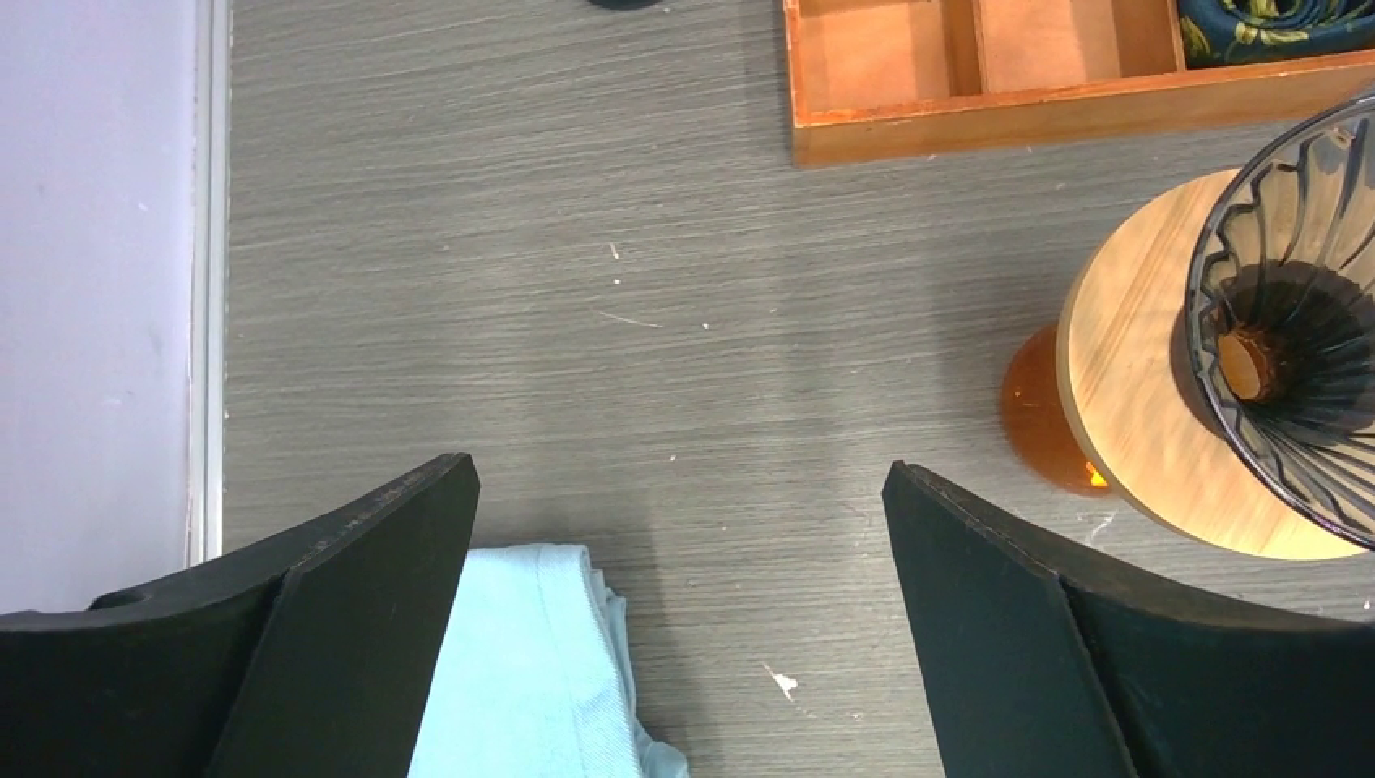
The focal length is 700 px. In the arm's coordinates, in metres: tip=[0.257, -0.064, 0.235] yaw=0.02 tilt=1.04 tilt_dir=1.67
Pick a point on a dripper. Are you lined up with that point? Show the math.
Dripper: pixel (1281, 307)
Where the gripper would land if lowered vertically: (737, 494)
Gap right in the picture ≈ 0.178 m
Gap up in the picture ≈ 0.054 m
Picture right, in the arm's axes = (cos(yaw), sin(yaw)) = (cos(0.02), sin(0.02)) = (1.000, 0.020)
Picture up, in the arm's axes = (-sin(yaw), cos(yaw)) = (-0.020, 1.000)
Move = gap right × picture right + gap up × picture up = 0.178 × (1.000, 0.020) + 0.054 × (-0.020, 1.000) = (0.177, 0.058) m
Goal = tip + move = (0.257, -0.064) + (0.177, 0.058) = (0.434, -0.006) m
Length of the move = √(0.177² + 0.058²) = 0.186 m
Lined up (within 0.02 m)? 0.186 ≥ 0.02, so no
